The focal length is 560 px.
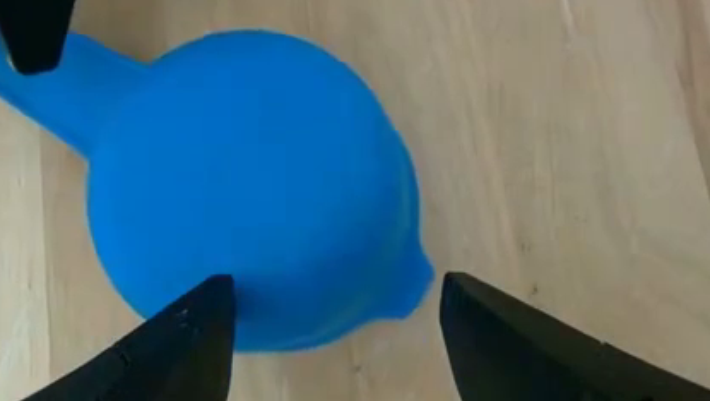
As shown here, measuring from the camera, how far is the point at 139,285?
110mm

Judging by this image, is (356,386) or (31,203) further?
(31,203)

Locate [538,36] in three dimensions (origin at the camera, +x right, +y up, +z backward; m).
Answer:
(0.049, 0.044, -0.158)

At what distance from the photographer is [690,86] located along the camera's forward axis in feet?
0.495

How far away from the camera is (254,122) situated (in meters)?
0.112

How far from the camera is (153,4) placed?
0.577ft

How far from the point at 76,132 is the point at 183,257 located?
7.0 centimetres

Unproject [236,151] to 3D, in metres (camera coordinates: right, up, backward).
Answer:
(-0.024, 0.010, -0.111)

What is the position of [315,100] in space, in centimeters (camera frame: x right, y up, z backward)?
(-0.8, 2.1, -11.5)

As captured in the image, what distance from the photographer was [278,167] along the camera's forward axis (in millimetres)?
111

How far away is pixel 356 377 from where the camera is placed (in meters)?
0.147

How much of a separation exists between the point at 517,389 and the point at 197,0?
0.149 metres

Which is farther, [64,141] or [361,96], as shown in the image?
[64,141]

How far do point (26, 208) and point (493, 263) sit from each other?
144mm

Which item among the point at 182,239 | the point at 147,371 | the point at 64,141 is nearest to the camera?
the point at 147,371

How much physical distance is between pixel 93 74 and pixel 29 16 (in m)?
0.025

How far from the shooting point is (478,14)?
0.530 ft

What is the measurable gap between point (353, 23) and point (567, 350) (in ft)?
0.390

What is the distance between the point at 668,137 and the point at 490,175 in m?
0.044

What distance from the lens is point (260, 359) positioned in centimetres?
15.1

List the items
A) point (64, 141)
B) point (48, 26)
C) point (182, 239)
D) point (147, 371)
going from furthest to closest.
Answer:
point (64, 141), point (48, 26), point (182, 239), point (147, 371)

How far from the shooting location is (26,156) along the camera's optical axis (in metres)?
0.172

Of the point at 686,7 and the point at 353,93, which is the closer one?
the point at 353,93
